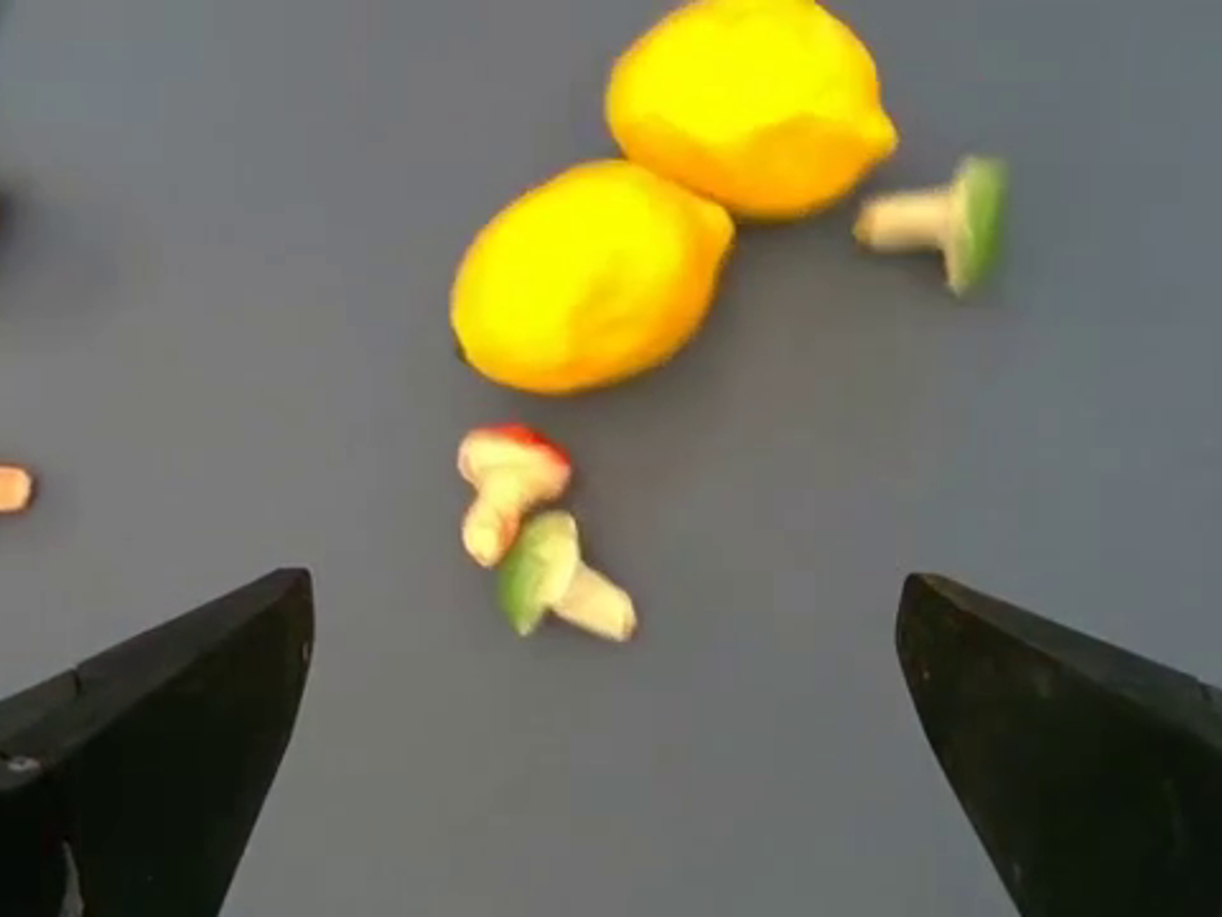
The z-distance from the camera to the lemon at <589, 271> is 19cm.
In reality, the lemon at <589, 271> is 6cm wide.
